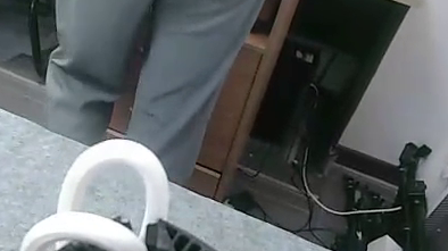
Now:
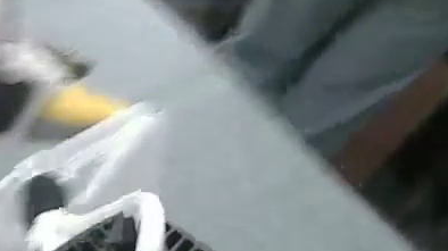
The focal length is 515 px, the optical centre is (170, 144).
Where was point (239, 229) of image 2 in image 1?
out of view
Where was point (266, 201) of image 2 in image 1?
out of view
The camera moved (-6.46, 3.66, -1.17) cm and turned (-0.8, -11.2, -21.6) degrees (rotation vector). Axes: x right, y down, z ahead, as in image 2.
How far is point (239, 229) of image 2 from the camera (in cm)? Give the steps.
In image 1: out of view, so can't triangulate
Estimated depth: about 47.2 cm
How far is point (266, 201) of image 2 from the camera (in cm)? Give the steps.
In image 1: out of view, so can't triangulate
Estimated depth: about 50.5 cm
